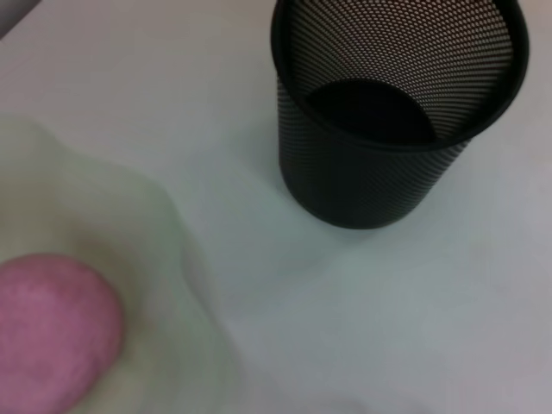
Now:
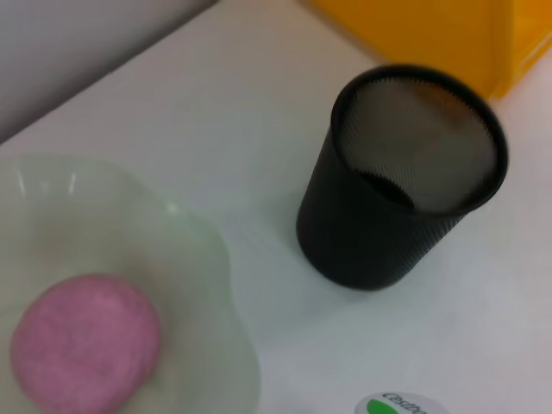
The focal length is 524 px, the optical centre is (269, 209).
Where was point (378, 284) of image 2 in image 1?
[382, 222]
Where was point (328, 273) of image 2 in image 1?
[321, 215]
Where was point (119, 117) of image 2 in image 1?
[61, 54]
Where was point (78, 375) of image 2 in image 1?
[13, 383]
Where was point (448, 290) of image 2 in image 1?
[476, 217]
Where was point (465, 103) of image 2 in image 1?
out of view
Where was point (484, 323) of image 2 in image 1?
[522, 254]
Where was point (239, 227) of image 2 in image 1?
[212, 170]
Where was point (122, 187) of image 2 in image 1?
[45, 149]
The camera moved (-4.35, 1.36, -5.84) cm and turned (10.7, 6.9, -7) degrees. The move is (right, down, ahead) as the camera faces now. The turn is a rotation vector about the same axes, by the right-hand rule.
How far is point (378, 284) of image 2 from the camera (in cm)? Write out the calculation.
In image 1: (382, 222)
Lens distortion: small
With the camera's turn undone = (382, 222) rotated by (-10.7, -6.9, 7) degrees = (311, 330)
Shift in x = 311 − 378 = -67 px
Pixels from centre = 311 − 269 = 42 px
Depth = (focal length × move right − pixels from centre × move ahead) ÷ shift = (524 × (-4.35) − 42 × (-5.84)) ÷ (-67) = (-2279.4 − (-245.28)) ÷ (-67) = -2034.12 ÷ (-67) = 30.4 cm
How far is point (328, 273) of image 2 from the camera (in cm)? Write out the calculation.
In image 1: (321, 215)
Lens distortion: small
With the camera's turn undone = (321, 215) rotated by (-10.7, -6.9, 7) degrees = (251, 316)
Shift in x = 251 − 328 = -77 px
Pixels from centre = 251 − 269 = -18 px
Depth = (focal length × move right − pixels from centre × move ahead) ÷ shift = (524 × (-4.35) − (-18) × (-5.84)) ÷ (-77) = (-2279.4 − 105.12) ÷ (-77) = -2384.52 ÷ (-77) = 31.0 cm
